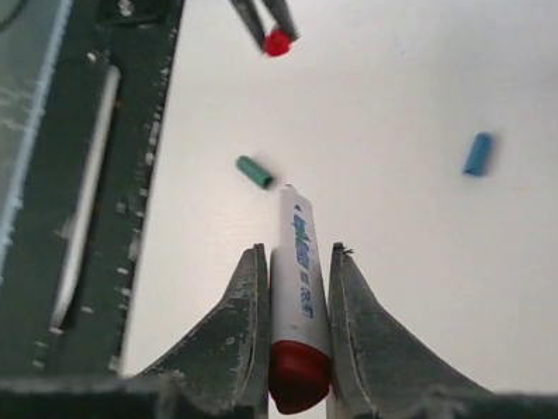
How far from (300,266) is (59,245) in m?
0.393

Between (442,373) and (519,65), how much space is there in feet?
1.334

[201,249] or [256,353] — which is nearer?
[256,353]

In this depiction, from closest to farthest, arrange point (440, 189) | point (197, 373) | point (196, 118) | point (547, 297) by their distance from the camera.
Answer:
1. point (197, 373)
2. point (547, 297)
3. point (440, 189)
4. point (196, 118)

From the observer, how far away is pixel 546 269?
0.379m

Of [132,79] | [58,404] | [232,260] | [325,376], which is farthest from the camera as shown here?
[132,79]

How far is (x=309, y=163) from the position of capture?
1.495 feet

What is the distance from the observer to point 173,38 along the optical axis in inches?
21.21

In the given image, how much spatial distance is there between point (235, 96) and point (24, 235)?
20.6cm

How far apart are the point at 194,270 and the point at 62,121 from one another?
0.639 feet

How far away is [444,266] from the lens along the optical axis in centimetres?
39.8

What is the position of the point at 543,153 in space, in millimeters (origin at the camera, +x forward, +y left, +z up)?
(406, -182, 38)

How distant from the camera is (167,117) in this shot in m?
0.510

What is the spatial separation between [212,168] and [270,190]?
0.054 m

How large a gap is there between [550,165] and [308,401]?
1.151 ft

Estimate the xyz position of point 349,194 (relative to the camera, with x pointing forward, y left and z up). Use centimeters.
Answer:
(43.7, -5.1, 1.1)

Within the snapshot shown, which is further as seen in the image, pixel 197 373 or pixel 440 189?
pixel 440 189

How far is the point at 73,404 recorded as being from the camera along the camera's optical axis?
0.035 metres

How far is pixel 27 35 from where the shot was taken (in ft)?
1.936

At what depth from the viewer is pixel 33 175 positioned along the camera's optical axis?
52.4 cm

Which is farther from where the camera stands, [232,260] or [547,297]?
[232,260]

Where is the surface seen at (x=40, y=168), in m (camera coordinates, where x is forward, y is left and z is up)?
(0.525, 0.203, 0.035)

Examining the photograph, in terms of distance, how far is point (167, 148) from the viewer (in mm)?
499
